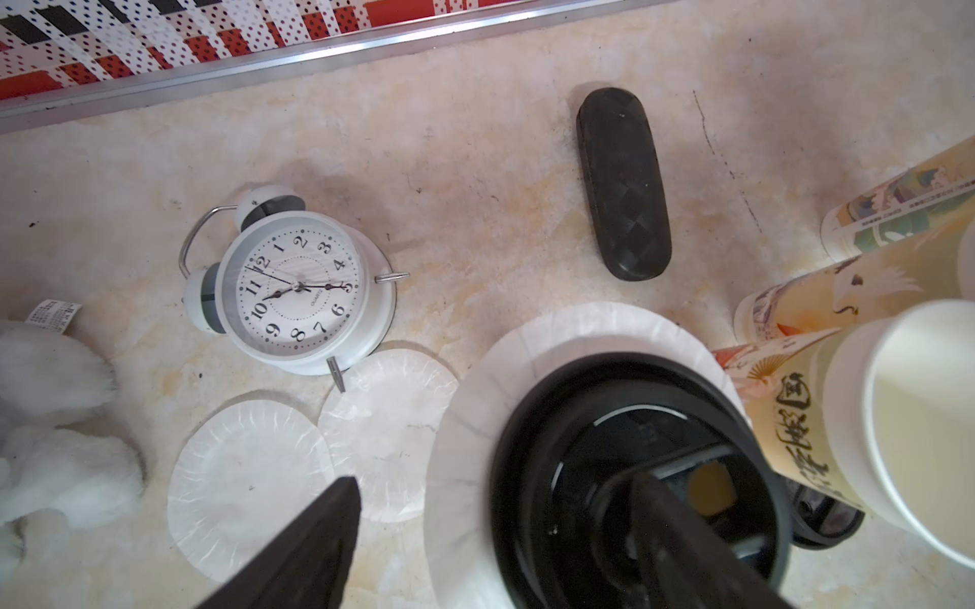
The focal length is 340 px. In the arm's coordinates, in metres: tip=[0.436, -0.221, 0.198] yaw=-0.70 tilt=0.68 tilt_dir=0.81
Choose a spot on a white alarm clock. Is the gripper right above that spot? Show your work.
White alarm clock: at (295, 290)
Spot straight below the gripper: (492, 491)
Gap right in the image ~ -0.132 m
Gap up in the image ~ 0.087 m
Image right, in the arm's axes = (cos(yaw), sin(yaw)) = (cos(-0.70), sin(-0.70)) = (0.765, -0.644)
Image up, in the arm's axes = (-sin(yaw), cos(yaw)) = (0.644, 0.765)
Move = gap right * image right + gap up * image up = -0.132 * (0.765, -0.644) + 0.087 * (0.644, 0.765) = (-0.045, 0.152) m
Goal = tip + move = (0.436, -0.221) + (-0.045, 0.152) = (0.391, -0.069) m
Distance to move = sqrt((-0.045)**2 + 0.152**2) = 0.159 m
Lined up (within 0.02 m)? 0.159 >= 0.02, so no
